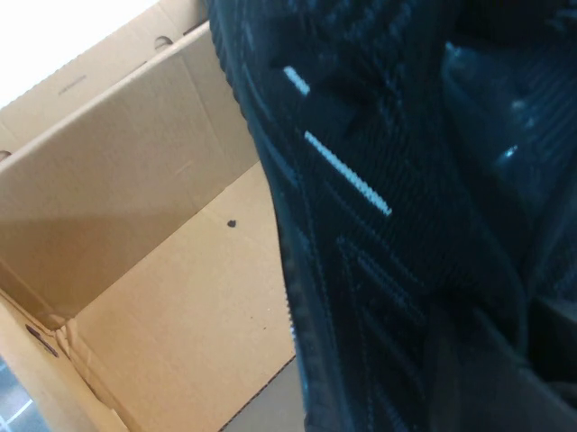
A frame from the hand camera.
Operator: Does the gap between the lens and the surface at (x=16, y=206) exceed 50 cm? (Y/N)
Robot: N.
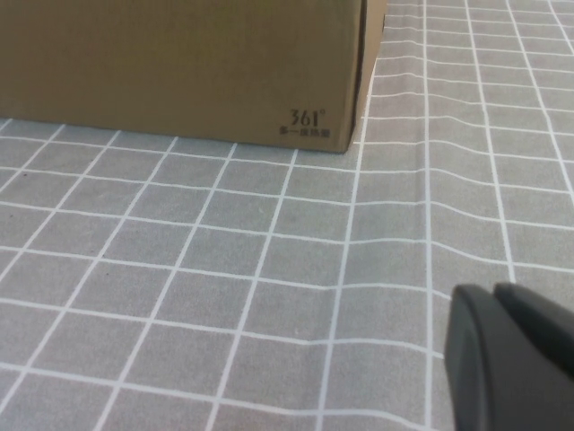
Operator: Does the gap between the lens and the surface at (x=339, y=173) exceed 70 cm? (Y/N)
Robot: N.
